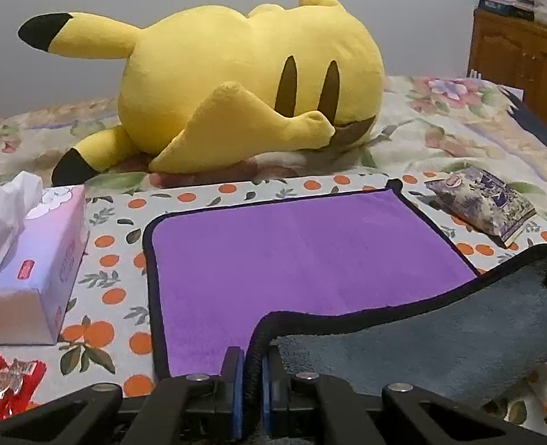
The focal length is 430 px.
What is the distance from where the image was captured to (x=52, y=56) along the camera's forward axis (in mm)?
1349

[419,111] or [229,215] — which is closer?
[229,215]

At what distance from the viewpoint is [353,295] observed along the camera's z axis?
1.106 ft

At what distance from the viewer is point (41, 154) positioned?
2.056 feet

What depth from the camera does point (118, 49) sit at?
502 mm

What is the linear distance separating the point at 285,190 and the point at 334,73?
0.618 feet

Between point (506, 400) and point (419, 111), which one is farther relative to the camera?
point (419, 111)

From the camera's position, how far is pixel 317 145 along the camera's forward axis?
0.562 metres

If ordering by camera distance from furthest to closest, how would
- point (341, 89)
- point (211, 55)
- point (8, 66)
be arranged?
point (8, 66)
point (341, 89)
point (211, 55)

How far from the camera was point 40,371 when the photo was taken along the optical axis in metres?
0.251

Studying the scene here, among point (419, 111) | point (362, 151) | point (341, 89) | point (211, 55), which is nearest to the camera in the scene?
point (211, 55)

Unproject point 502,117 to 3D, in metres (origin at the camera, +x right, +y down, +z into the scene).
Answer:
(0.529, -0.250, 0.865)

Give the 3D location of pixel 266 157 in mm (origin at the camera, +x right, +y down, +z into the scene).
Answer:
(-9, -91, 595)

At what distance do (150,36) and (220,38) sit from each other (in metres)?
0.092

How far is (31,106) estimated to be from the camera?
1411mm

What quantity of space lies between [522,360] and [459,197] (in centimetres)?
27.5

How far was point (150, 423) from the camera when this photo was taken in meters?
0.074

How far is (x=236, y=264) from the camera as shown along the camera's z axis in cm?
36.7

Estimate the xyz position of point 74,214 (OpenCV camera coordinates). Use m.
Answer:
(-0.171, -0.009, 0.340)

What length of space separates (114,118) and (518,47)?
156.6cm

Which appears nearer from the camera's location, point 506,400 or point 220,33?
point 506,400

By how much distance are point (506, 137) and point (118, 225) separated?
76.5 centimetres

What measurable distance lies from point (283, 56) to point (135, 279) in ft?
1.192
